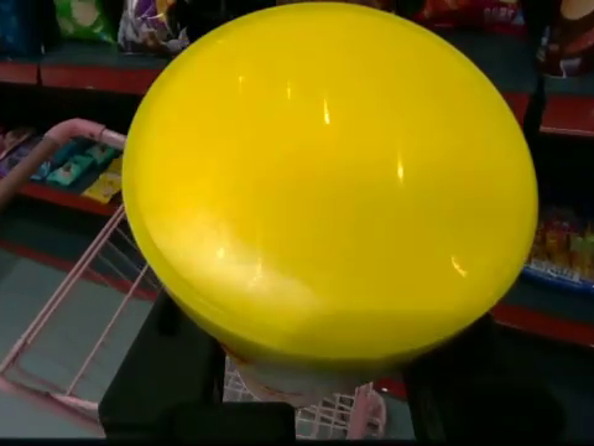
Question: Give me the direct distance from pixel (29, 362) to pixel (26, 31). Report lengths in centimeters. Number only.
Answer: 114.1

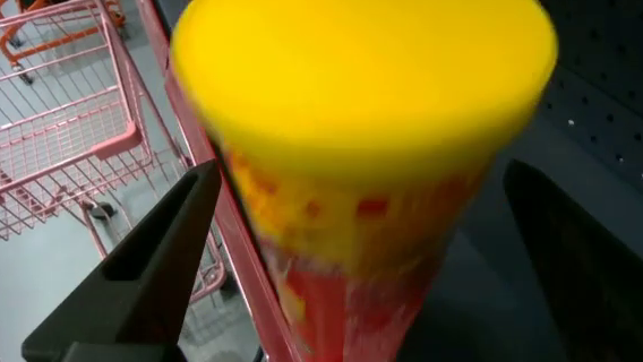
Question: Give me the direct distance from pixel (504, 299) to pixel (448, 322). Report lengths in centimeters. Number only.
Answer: 4.2

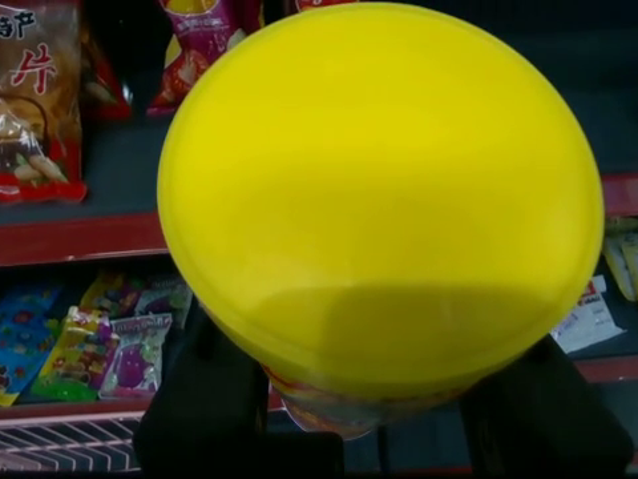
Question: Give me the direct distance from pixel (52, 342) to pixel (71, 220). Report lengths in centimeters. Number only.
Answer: 51.1

